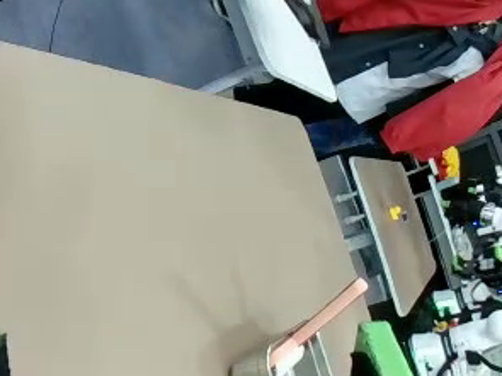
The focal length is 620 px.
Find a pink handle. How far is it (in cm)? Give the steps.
Position in the image: (358, 286)
Opposite edges: (269, 362), (365, 282)
Size in the image = sqrt((365 - 269)**2 + (362 - 282)**2) = 125 px
Physical size ~ 14.0 cm
Depth = focal length * physical size / size in the image = 620 * 14.0 / 125 = 69.4 cm
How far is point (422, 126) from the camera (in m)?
1.886
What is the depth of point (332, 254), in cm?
113.0
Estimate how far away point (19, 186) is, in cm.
49.6
